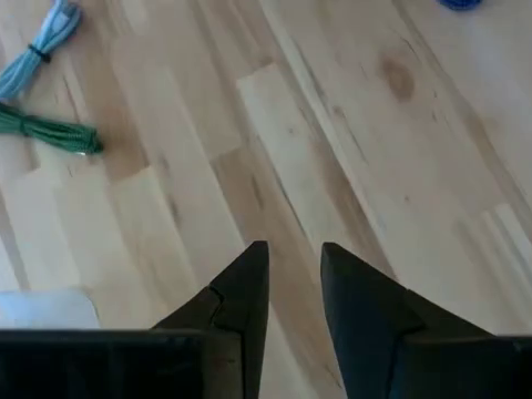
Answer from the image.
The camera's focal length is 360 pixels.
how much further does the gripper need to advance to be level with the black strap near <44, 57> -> Roughly 24.2 cm.
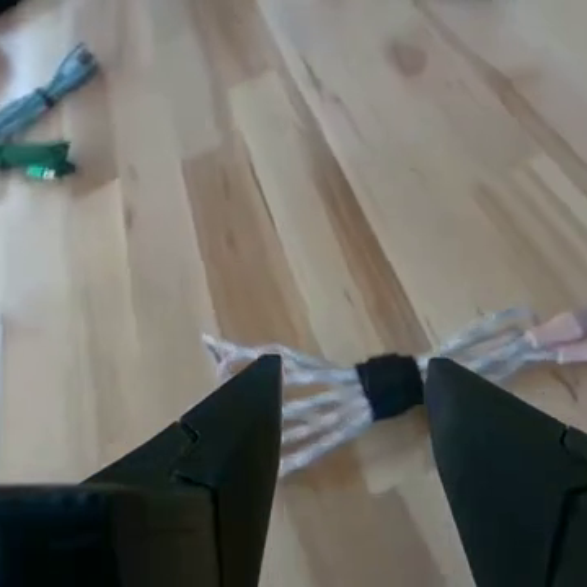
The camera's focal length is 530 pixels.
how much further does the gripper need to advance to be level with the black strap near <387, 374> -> Roughly 8.2 cm.
